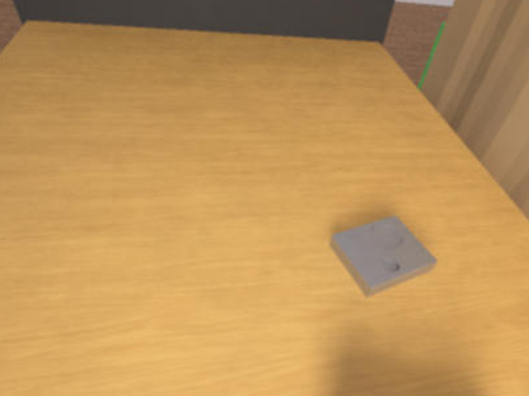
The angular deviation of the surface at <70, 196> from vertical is 90 deg.
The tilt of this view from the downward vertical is 48 deg.
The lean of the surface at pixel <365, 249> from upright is 90 deg.
